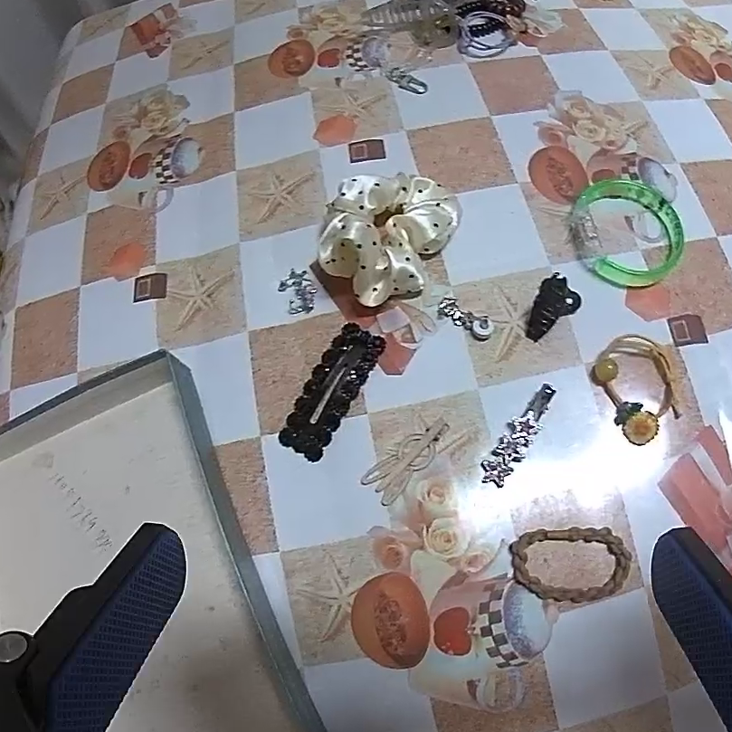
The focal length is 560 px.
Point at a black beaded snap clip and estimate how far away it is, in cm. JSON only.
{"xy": [330, 389], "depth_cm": 31.4}
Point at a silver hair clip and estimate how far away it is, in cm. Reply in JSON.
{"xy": [522, 430], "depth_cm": 30.8}
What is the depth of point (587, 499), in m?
0.293
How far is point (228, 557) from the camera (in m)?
0.285
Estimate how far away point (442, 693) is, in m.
0.263
